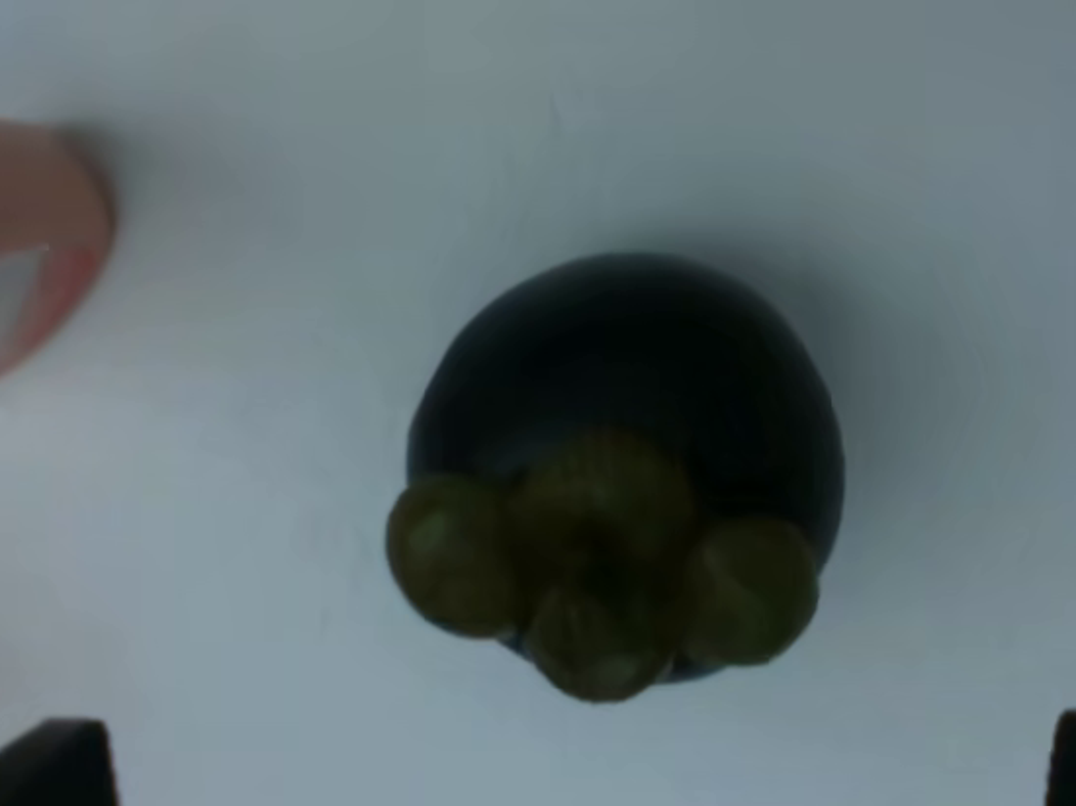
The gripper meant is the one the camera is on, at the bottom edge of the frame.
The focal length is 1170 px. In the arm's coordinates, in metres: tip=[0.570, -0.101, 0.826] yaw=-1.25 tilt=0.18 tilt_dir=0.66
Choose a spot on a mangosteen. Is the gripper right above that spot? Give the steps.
Mangosteen: pixel (621, 472)
Going straight down, the gripper lands at: (598, 670)
Gap right in the image ≈ 0.002 m
Gap up in the image ≈ 0.025 m
Image right, in the arm's axes = (cos(yaw), sin(yaw)) = (cos(-1.25), sin(-1.25)) = (0.315, -0.949)
Image up, in the arm's axes = (-sin(yaw), cos(yaw)) = (0.949, 0.315)
Move = gap right * image right + gap up * image up = 0.002 * (0.315, -0.949) + 0.025 * (0.949, 0.315) = (0.024, 0.006) m
New position = tip + move = (0.570, -0.101) + (0.024, 0.006) = (0.594, -0.095) m
Distance to move = sqrt(0.024^2 + 0.006^2) = 0.025 m
Lined up (within 0.02 m)? 0.025 >= 0.02, so no
